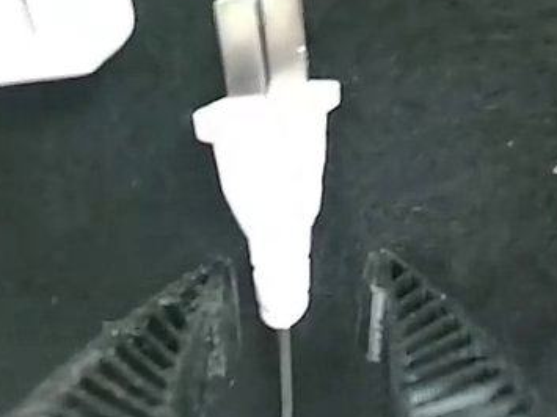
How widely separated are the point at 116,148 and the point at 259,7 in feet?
0.111

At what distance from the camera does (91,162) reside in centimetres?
11.9

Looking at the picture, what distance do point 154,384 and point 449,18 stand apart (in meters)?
0.069

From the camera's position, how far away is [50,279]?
5.11 inches

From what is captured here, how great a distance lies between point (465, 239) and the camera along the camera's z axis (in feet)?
0.407

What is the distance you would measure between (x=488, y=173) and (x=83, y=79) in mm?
68

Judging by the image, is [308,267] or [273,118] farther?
[308,267]

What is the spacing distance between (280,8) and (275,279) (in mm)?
42

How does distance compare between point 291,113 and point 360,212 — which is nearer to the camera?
point 291,113

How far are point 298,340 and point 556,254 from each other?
4.9cm

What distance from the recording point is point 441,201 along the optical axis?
121 mm

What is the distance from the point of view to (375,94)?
0.370 ft

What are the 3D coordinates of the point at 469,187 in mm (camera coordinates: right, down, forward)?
(32, -4, 120)

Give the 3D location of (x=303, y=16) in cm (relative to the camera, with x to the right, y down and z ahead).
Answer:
(0.4, -2.9, 10.7)

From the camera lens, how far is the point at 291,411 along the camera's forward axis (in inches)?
5.60

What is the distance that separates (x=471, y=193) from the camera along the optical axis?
12.0 cm

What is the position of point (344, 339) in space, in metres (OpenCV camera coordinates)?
(0.012, 0.025, 0.134)

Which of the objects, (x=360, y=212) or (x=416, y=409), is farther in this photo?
(x=360, y=212)

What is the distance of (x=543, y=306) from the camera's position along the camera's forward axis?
0.130m

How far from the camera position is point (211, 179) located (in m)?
0.120
